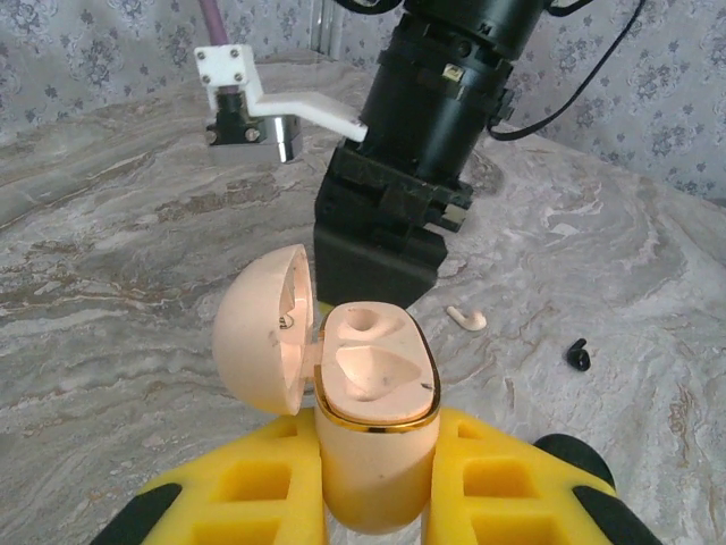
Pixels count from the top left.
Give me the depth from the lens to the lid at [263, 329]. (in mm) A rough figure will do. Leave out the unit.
68

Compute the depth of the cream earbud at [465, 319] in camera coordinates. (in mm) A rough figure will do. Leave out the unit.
338

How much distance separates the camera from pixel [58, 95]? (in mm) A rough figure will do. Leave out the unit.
474

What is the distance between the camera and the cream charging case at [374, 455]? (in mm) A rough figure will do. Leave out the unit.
68

